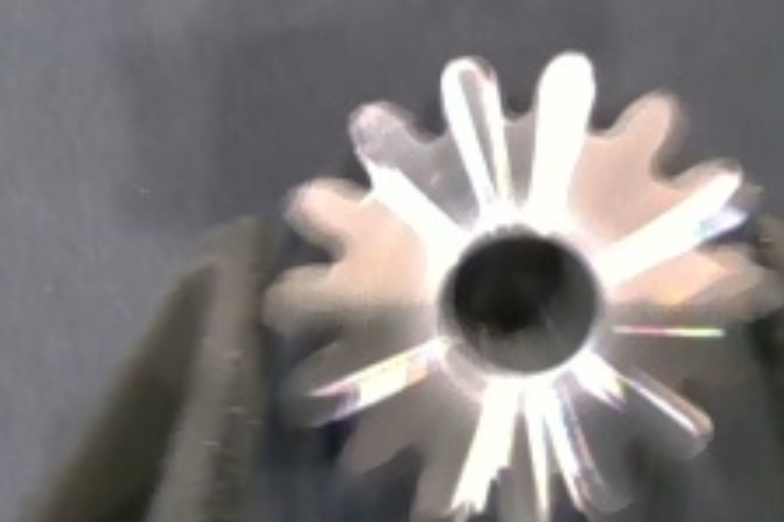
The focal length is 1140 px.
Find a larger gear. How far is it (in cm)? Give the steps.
Location: (530, 303)
Edge pixels: (367, 472), (677, 106)
Apparent size = sqrt((677 - 367)^2 + (472 - 106)^2) = 480 px
Actual size ≈ 4.6 cm
Depth = focal length * actual size / apparent size = 1140 * 4.6 / 480 = 10.9 cm
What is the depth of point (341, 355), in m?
0.110
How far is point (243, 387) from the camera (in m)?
0.097
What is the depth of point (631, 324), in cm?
10.8
